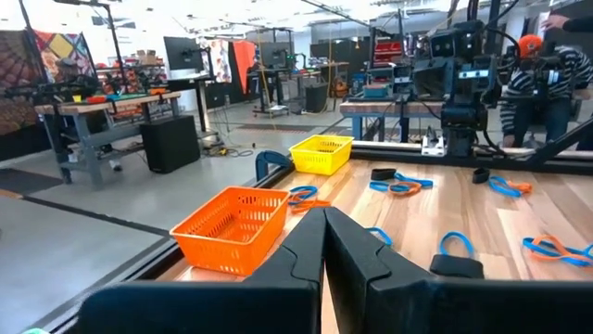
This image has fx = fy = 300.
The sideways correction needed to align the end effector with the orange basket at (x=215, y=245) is 0.111 m to the left.
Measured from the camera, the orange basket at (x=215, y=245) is 0.363 m away.
